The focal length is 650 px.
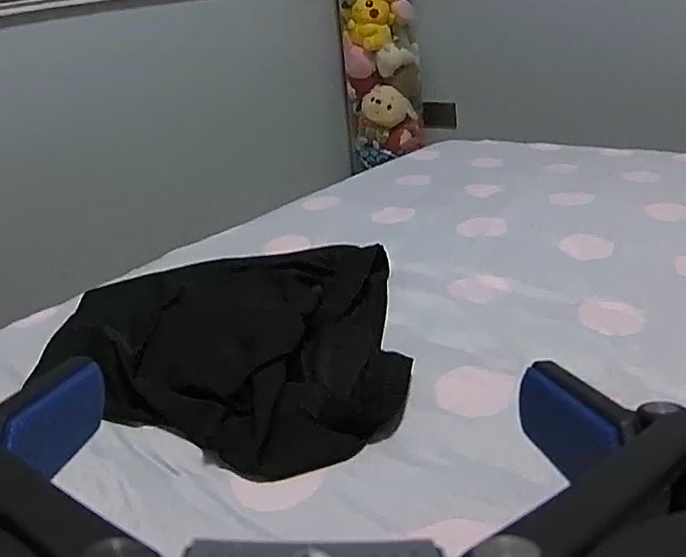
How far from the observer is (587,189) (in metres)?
0.924

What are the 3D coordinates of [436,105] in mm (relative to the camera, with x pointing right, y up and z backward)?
(319, 579, -2159)

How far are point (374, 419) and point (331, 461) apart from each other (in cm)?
4.8

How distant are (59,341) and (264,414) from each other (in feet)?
0.938

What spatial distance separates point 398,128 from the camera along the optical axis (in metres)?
2.112

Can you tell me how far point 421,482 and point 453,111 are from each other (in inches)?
73.87

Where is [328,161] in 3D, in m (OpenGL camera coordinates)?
(-0.048, 0.393, -2.189)

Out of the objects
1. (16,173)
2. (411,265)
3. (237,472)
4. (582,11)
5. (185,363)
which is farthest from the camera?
(582,11)

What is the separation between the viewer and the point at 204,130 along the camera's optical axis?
5.775ft

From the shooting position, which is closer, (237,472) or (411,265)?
(237,472)

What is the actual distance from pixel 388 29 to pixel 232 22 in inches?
20.51

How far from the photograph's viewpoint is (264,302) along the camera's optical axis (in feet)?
2.084

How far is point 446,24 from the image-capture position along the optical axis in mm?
2009

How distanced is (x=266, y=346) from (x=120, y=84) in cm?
121.5

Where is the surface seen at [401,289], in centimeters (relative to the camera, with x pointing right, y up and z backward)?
(6.1, -1.2, -68.4)

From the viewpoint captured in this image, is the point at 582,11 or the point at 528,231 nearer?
the point at 528,231

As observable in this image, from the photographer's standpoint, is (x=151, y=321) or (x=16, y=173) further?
(x=16, y=173)

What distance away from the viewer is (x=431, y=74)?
2.124m

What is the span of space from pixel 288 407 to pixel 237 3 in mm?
1571

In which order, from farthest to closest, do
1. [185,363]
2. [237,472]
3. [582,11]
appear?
[582,11]
[185,363]
[237,472]

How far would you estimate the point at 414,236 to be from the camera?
32.46 inches

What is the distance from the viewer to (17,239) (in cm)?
138.7

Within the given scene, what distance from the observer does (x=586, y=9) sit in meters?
1.720
